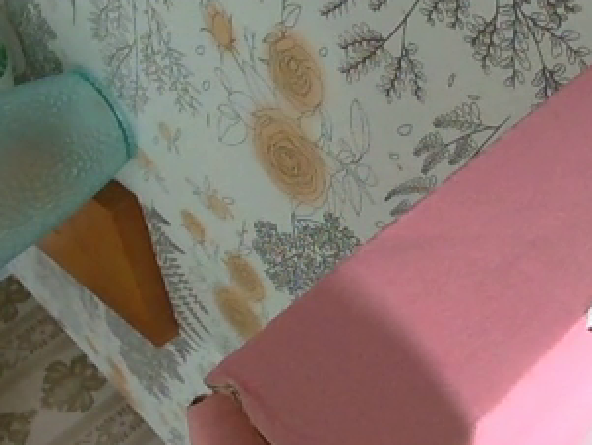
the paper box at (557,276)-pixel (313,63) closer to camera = paper box at (557,276)
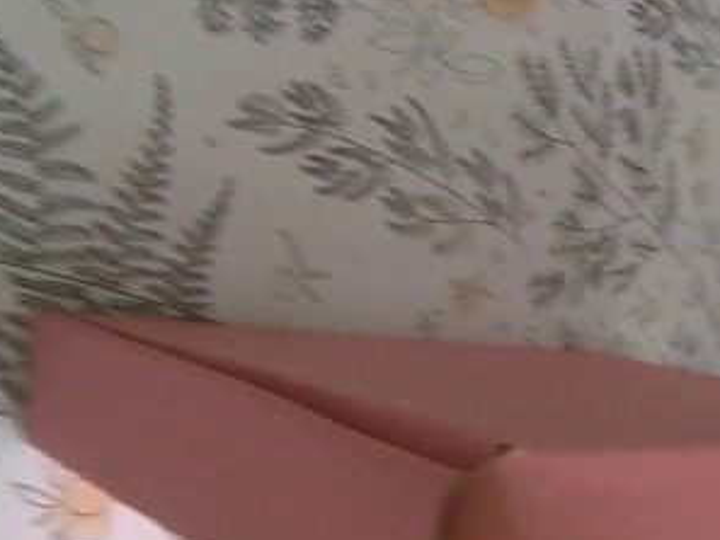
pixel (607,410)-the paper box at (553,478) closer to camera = paper box at (553,478)
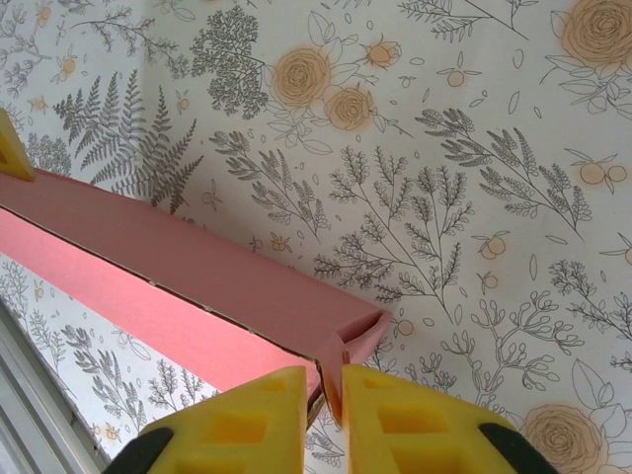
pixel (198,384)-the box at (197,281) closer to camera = box at (197,281)
